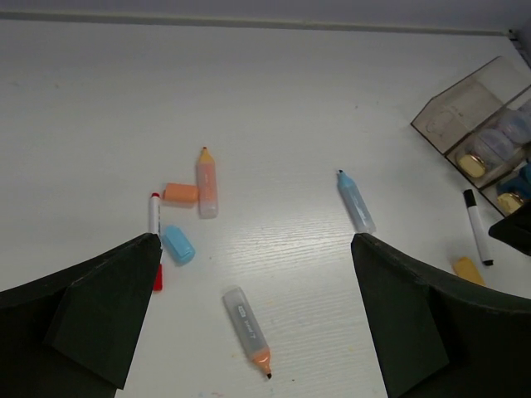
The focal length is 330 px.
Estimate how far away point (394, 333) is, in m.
0.103
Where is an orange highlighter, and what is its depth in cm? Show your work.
Pixel: (250, 333)
Edges: (230, 291), (270, 378)
Span in pixels = √((270 − 230)² + (378 − 291)²) = 96 px
Physical span ≈ 10.3 cm
Distance = focal length × physical span ÷ span in pixels = 330 × 10.3 ÷ 96 = 35.4 cm
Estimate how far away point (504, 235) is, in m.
0.396
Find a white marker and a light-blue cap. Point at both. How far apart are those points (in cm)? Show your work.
White marker: pixel (479, 235), depth ≈ 48.6 cm
Light-blue cap: pixel (176, 240), depth ≈ 38.0 cm
Difference in the image plane ≈ 42.8 cm
Depth difference = 48.6 − 38.0 = 10.6 cm
Straight-line distance = √(difference in the image plane² + depth difference²) = √(42.8² + 10.6²) = 44.1 cm
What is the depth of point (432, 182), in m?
0.514
